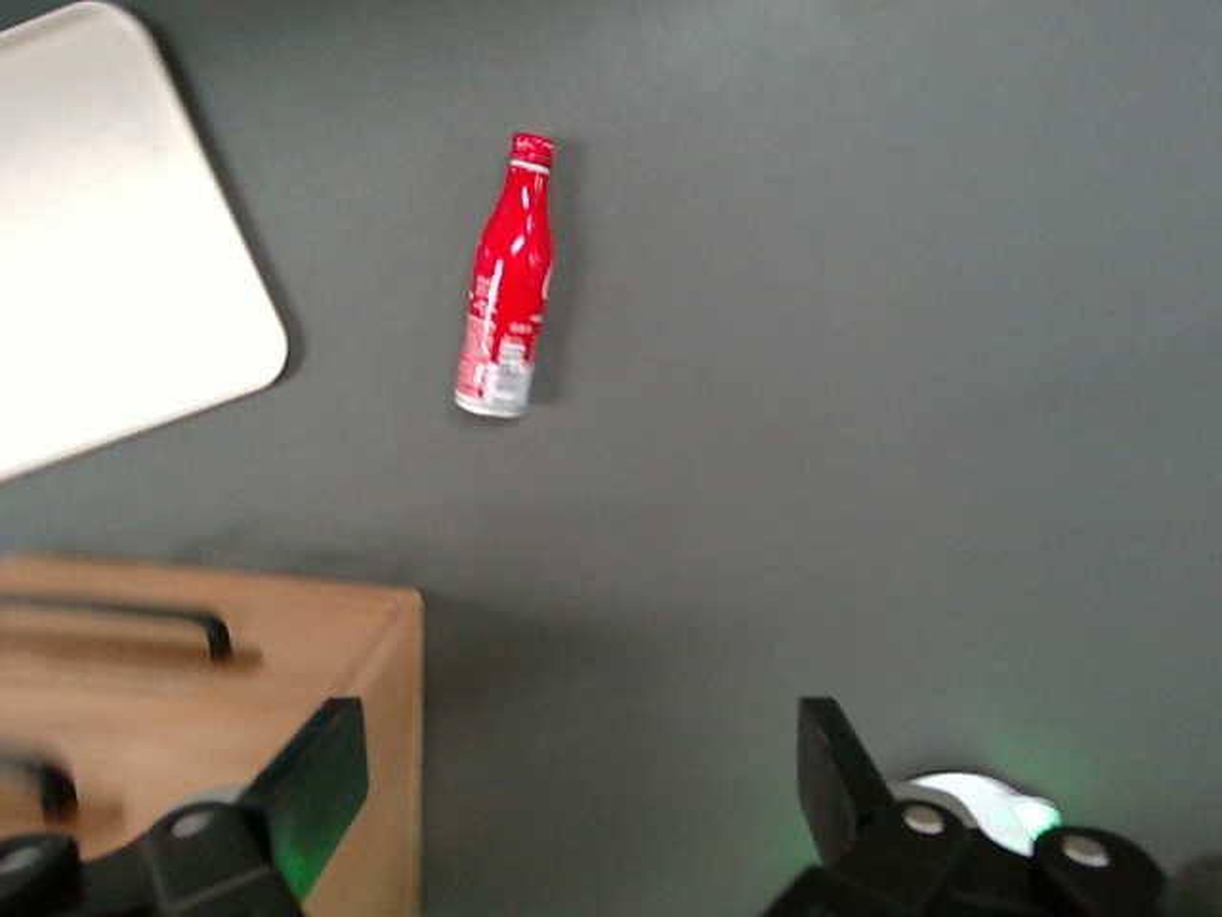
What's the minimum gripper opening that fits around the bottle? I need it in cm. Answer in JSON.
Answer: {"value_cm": 5.1}
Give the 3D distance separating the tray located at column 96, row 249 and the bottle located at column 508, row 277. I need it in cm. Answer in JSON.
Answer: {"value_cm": 29.9}
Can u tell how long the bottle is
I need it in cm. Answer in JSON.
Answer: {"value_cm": 18.7}
